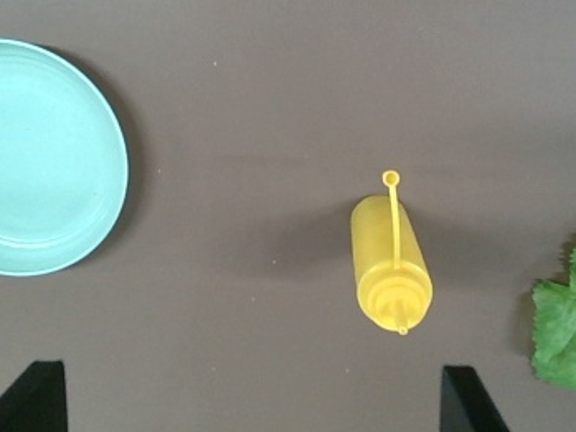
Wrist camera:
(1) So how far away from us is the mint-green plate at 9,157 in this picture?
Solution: 53.6 cm
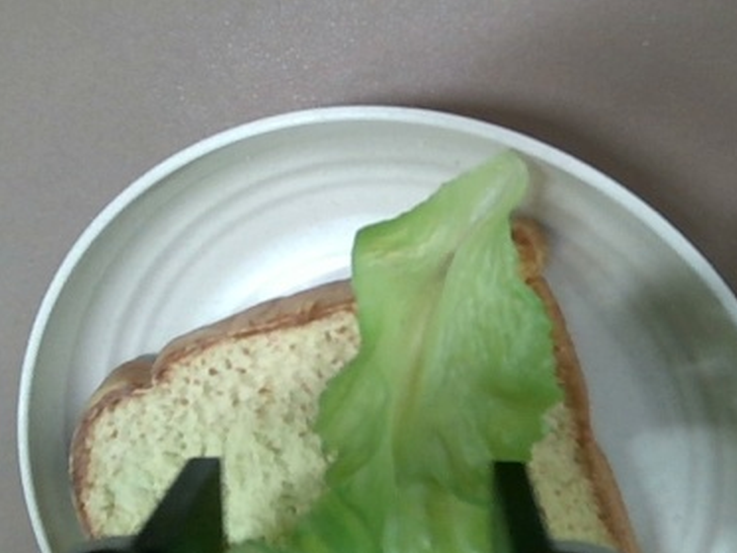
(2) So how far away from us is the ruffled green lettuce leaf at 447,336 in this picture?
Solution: 15.3 cm
